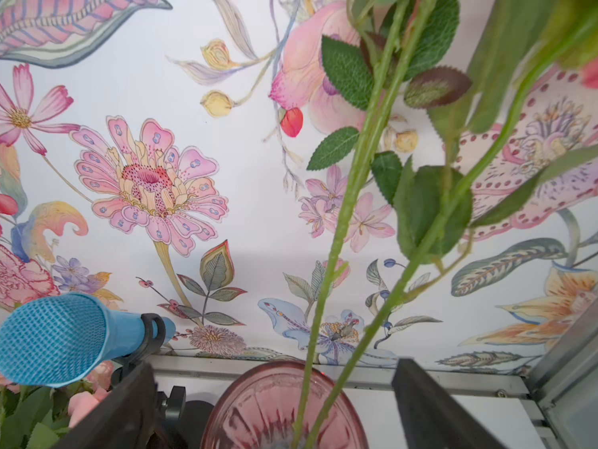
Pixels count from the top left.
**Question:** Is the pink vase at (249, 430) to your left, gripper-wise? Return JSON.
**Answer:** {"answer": true}

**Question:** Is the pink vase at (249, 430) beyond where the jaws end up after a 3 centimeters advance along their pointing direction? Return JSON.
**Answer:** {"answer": true}

